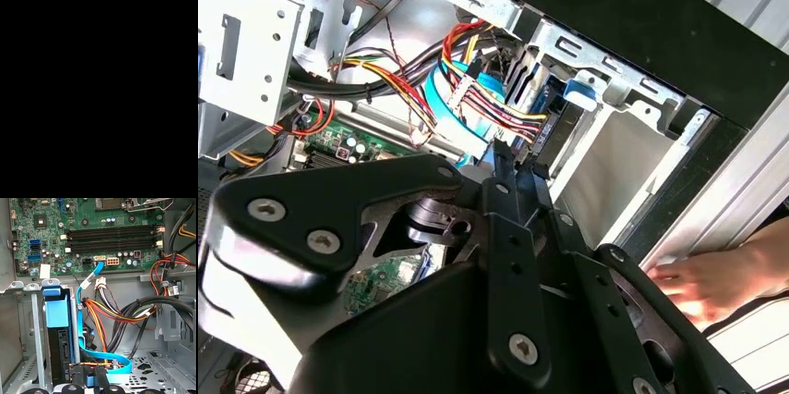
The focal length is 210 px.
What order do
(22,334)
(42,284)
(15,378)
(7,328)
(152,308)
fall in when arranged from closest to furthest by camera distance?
1. (42,284)
2. (15,378)
3. (7,328)
4. (152,308)
5. (22,334)

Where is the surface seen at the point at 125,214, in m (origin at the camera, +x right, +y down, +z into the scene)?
(0.044, -0.133, 0.343)

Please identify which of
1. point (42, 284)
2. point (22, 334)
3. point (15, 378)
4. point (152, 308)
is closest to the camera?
point (42, 284)

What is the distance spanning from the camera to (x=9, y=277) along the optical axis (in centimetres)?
31.0

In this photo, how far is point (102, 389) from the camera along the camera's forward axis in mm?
118

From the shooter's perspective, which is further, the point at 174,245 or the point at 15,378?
the point at 174,245

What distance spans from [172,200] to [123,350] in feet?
0.830

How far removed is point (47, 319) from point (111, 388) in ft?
0.347

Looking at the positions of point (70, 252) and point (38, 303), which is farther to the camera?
point (70, 252)

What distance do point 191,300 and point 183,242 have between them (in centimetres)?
12.9

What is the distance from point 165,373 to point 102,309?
0.123 metres

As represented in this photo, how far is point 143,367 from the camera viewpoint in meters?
0.327

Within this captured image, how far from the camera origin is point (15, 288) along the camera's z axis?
0.195m

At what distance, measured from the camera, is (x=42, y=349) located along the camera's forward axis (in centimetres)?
20.9

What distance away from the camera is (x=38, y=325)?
20.3 cm

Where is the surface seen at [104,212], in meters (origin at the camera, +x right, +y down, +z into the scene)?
(0.011, -0.136, 0.340)

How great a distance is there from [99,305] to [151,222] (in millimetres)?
168

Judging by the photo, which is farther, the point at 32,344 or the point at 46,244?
the point at 32,344

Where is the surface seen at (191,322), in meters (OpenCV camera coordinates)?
(0.108, 0.031, 0.252)

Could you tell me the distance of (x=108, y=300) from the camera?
0.330m

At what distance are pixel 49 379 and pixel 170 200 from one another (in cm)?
30.5

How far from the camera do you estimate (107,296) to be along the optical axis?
35.7cm

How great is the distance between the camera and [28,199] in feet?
1.072
